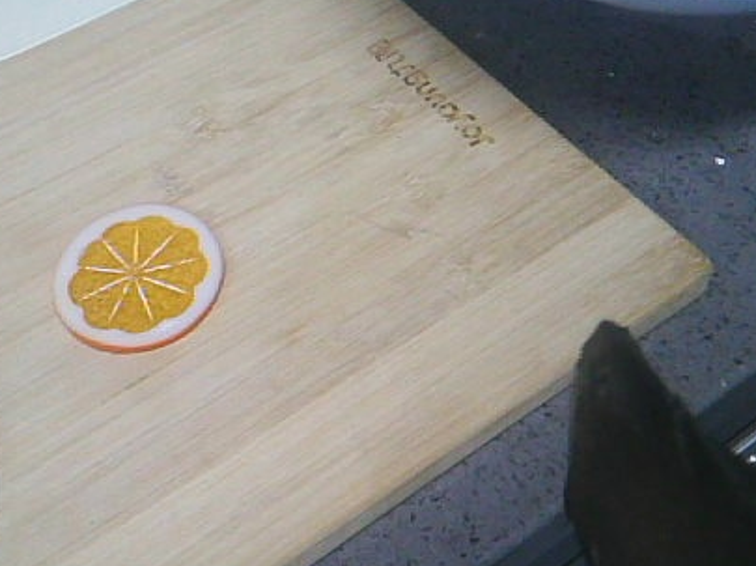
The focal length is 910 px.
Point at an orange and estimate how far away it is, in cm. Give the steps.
Position in the image: (140, 271)
Edge pixels: (56, 299), (221, 258)
Apparent size = √((221 − 56)² + (299 − 258)²) = 170 px
True size ≈ 5.6 cm
Depth = focal length × true size / apparent size = 910 × 5.6 / 170 = 30.0 cm
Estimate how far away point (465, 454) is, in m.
0.277
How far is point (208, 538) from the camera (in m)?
0.256
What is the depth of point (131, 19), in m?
0.390
